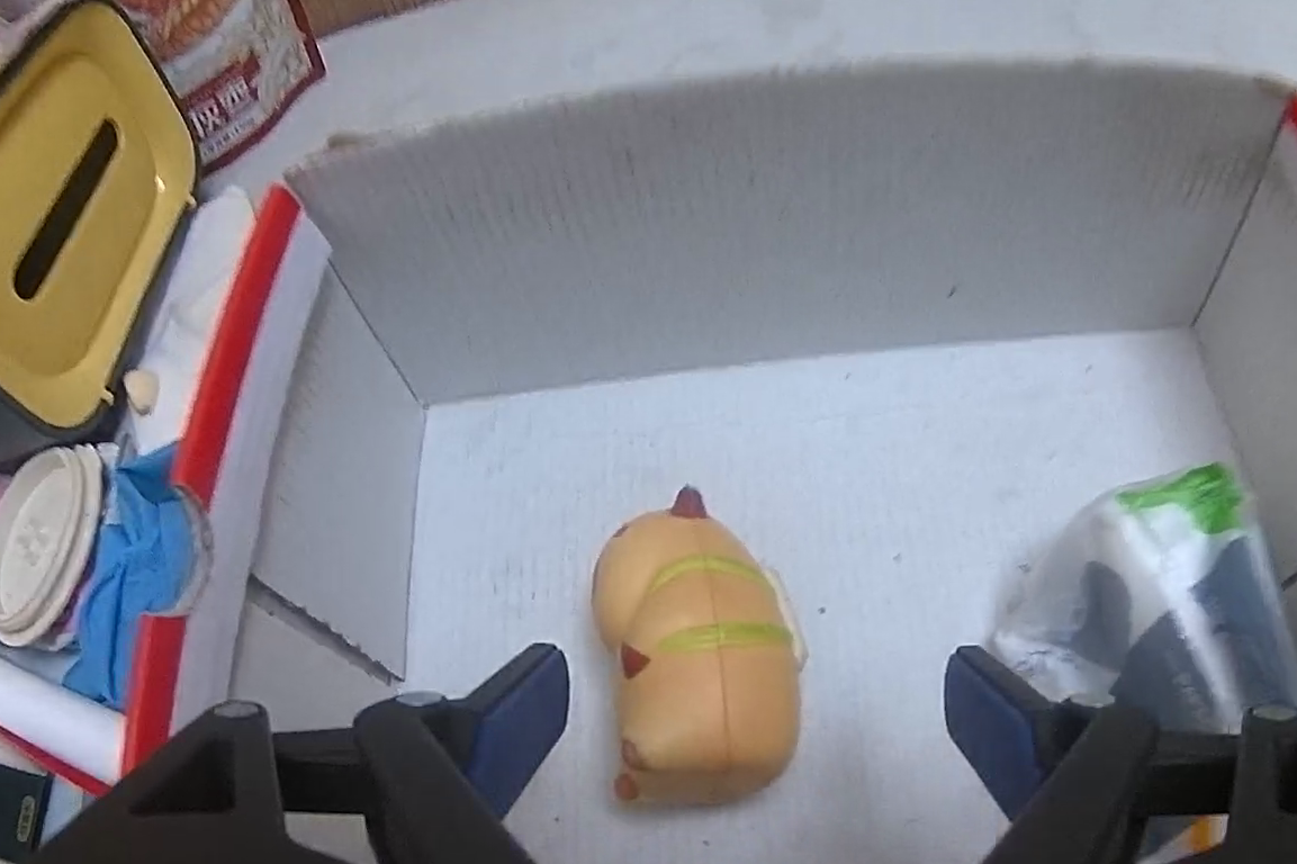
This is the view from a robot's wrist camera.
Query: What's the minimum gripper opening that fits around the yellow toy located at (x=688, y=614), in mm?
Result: About 40 mm across.
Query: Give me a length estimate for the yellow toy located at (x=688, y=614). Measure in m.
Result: Looks like 0.08 m.
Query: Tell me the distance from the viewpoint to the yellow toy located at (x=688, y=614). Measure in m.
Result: Roughly 0.18 m.
